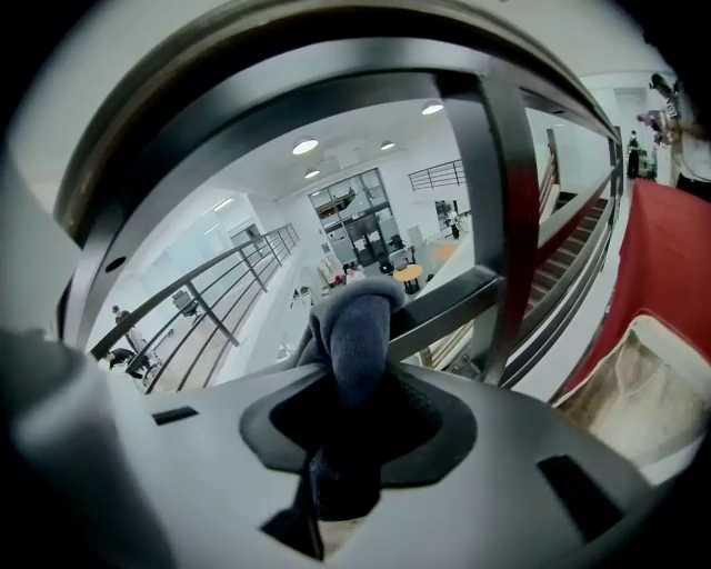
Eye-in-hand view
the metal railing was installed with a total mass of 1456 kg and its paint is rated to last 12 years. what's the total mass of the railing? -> the railing's total mass is 1456 kg.
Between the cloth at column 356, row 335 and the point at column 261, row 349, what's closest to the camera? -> The cloth at column 356, row 335.
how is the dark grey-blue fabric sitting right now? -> draped over a metal bar
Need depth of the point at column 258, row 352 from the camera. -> About 1.55 m.
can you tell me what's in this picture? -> a fisheye view from a gripper at a dark metal railing, with a dark grey-blue cloth draped over a bar and a bright white multi-level indoor space with stairs and tables beyond it.
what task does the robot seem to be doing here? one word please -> hanging
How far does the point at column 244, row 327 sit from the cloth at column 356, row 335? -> About 2.47 m.
